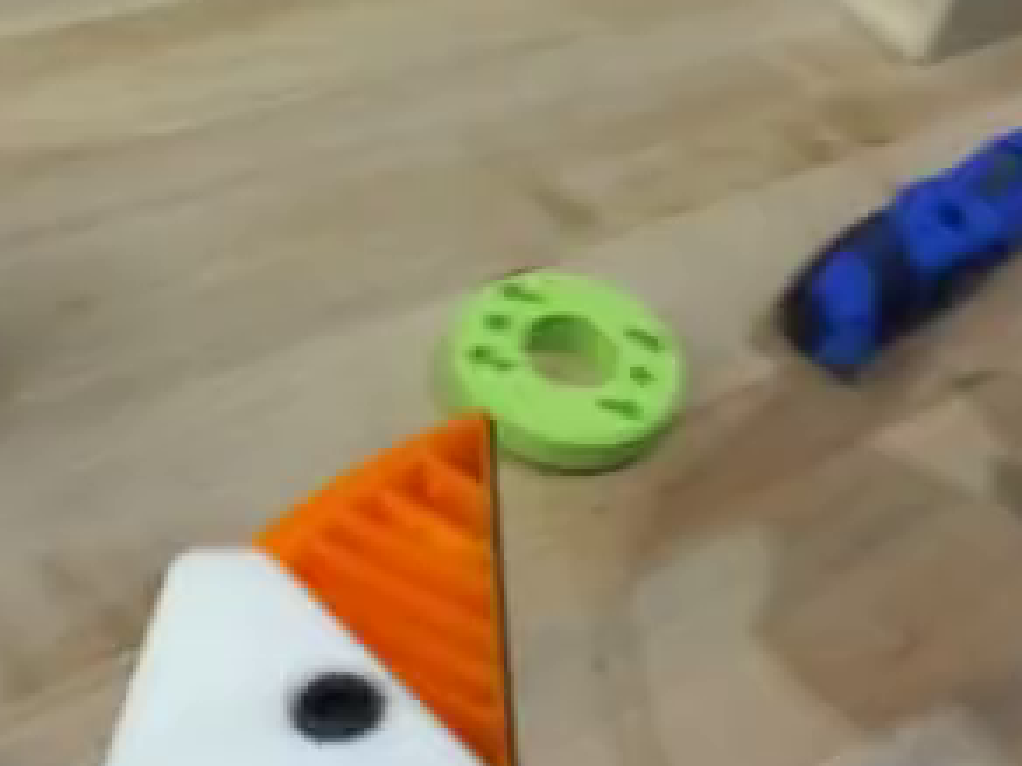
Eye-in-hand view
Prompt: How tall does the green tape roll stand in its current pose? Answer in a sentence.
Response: Its top is 22 mm up.

